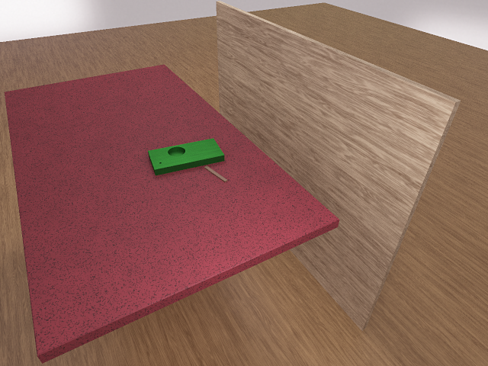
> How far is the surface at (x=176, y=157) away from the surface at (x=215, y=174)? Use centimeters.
12.9
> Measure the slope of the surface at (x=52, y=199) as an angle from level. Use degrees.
0
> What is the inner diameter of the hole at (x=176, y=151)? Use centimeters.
5.1
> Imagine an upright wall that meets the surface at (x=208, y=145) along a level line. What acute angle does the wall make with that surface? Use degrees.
90
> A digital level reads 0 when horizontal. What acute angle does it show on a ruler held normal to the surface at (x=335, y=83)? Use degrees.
0
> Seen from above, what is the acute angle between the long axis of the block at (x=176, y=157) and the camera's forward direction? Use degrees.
67
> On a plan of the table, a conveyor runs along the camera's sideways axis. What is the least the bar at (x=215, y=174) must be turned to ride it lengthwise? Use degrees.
47
